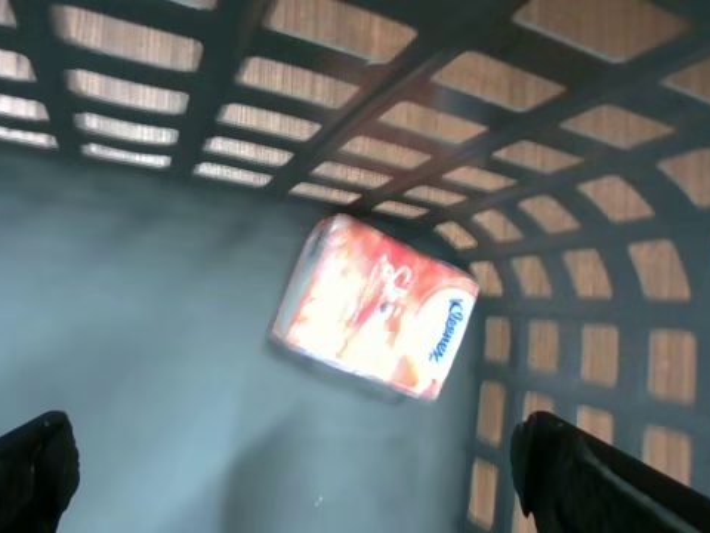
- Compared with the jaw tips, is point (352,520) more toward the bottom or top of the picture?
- Bottom
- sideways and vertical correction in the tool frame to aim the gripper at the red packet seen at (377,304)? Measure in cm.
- 3.0 centimeters right and 2.3 centimeters down
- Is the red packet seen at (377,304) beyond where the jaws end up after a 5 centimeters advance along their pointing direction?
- Yes
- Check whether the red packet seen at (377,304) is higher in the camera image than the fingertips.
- Yes
